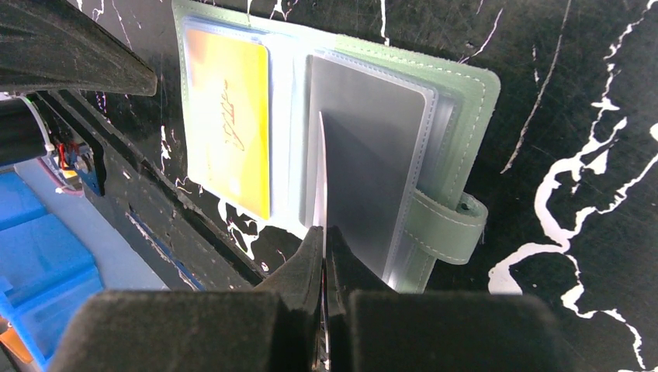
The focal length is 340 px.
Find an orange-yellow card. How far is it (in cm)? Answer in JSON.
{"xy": [226, 131], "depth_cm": 17.2}
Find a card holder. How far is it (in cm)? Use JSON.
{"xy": [405, 102], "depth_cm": 11.3}
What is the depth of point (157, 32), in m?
0.189
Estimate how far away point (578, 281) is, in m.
0.108
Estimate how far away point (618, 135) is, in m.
0.087
